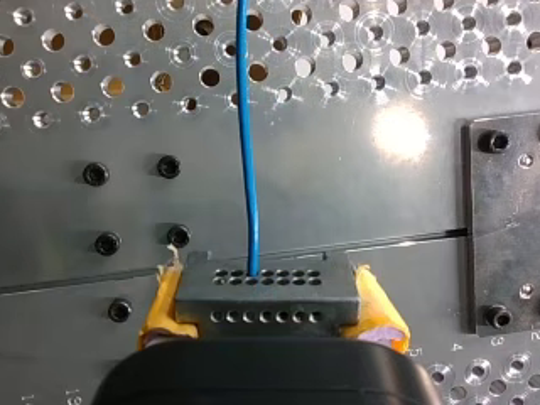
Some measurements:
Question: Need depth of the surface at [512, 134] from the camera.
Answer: 22.4cm.

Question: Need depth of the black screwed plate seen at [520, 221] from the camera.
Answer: 23.1cm.

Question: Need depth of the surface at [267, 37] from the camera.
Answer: 21.2cm.

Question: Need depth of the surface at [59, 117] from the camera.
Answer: 20.8cm.

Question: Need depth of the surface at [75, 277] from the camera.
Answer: 22.0cm.

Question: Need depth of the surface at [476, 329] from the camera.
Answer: 23.9cm.

